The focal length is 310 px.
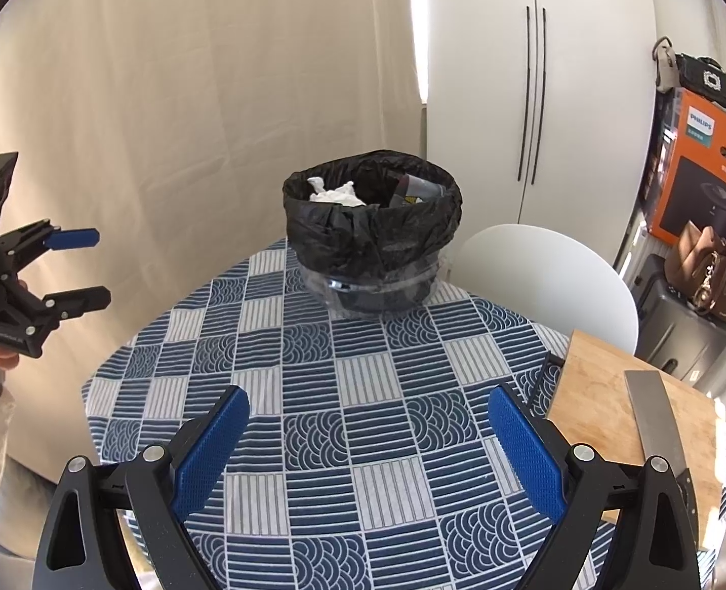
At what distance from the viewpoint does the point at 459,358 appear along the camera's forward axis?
394 mm

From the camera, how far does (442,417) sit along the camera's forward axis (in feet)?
1.090

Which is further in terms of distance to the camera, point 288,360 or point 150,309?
point 150,309

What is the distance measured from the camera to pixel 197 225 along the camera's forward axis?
67.8 cm

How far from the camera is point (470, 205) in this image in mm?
1405

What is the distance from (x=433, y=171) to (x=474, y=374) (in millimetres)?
303

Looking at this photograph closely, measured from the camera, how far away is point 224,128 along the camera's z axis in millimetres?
626

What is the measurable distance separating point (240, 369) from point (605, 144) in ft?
4.458

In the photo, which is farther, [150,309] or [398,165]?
[150,309]

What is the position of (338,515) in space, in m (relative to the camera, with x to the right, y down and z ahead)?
(-0.025, 0.220, 0.255)

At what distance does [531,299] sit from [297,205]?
0.461 m

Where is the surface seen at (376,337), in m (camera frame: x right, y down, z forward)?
(0.019, 0.059, 0.434)

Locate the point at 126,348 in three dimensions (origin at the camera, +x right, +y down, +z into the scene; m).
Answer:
(-0.433, 0.094, 0.445)

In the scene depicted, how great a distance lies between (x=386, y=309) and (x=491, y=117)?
44.52 inches

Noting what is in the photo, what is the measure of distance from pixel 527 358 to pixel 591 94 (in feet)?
3.626

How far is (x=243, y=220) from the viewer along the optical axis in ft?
2.583

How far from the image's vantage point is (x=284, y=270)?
1.886 ft

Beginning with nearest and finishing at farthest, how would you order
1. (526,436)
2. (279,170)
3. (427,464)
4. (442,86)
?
1. (526,436)
2. (427,464)
3. (279,170)
4. (442,86)

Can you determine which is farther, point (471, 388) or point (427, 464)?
point (471, 388)

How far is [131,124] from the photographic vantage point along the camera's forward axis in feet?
1.445

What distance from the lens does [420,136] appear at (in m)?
1.318

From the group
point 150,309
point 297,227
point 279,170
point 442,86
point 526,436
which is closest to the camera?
point 526,436

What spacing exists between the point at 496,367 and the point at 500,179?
1.129 meters
